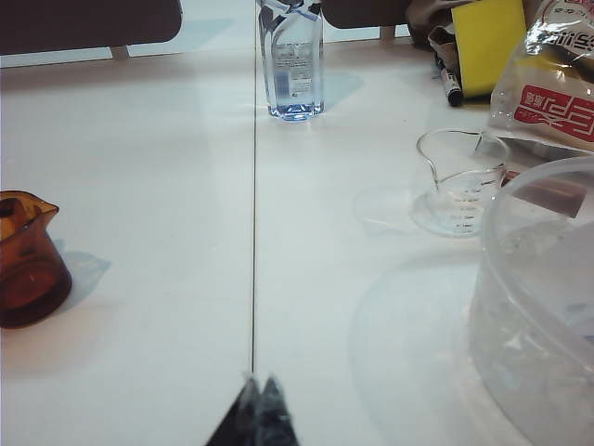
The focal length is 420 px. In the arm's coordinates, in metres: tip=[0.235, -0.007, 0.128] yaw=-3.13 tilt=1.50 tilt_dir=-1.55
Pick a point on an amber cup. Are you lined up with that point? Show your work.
Amber cup: pixel (28, 261)
Going straight down, the gripper lands: below the image
Gap right in the image ≈ -0.151 m
Gap up in the image ≈ 0.121 m
Image right, in the arm's axes = (cos(yaw), sin(yaw)) = (cos(-3.13), sin(-3.13)) = (-1.000, -0.012)
Image up, in the arm's axes = (-sin(yaw), cos(yaw)) = (0.012, -1.000)
Move = gap right × image right + gap up × image up = -0.151 × (-1.000, -0.012) + 0.121 × (0.012, -1.000) = (0.152, -0.119) m
Goal = tip + move = (0.235, -0.007) + (0.152, -0.119) = (0.387, -0.126) m
Length of the move = √(0.152² + (-0.119)²) = 0.193 m
Lined up (within 0.02 m)? 0.193 ≥ 0.02, so no
